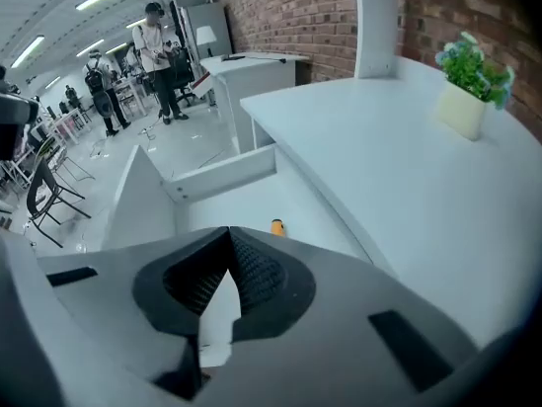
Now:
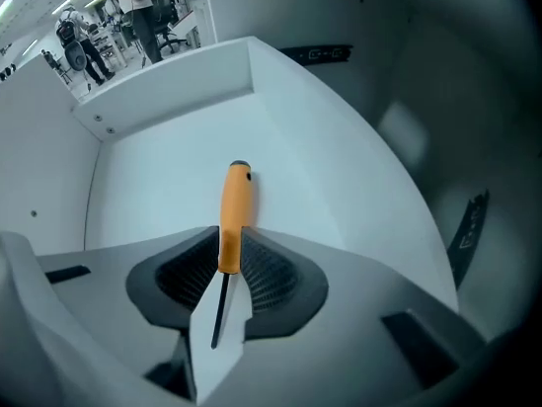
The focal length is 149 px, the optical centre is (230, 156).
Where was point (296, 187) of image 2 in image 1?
[304, 228]
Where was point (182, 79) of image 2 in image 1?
[237, 169]
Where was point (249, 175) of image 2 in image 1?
[282, 226]
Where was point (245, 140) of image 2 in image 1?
[276, 205]
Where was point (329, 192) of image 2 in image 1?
[319, 229]
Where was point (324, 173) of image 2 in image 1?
[316, 221]
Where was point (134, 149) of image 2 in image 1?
[207, 210]
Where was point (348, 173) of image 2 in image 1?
[323, 222]
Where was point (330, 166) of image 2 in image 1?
[317, 218]
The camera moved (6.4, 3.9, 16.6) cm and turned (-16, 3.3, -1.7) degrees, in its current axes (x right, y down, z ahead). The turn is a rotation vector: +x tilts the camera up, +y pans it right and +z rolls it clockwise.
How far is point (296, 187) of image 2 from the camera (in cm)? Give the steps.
Same point in image 1: (304, 228)
Lens distortion: too large to triangulate
Depth ≈ 13.7 cm
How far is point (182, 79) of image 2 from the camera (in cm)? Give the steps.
Same point in image 1: (237, 169)
Lens distortion: too large to triangulate
Depth ≈ 19.1 cm
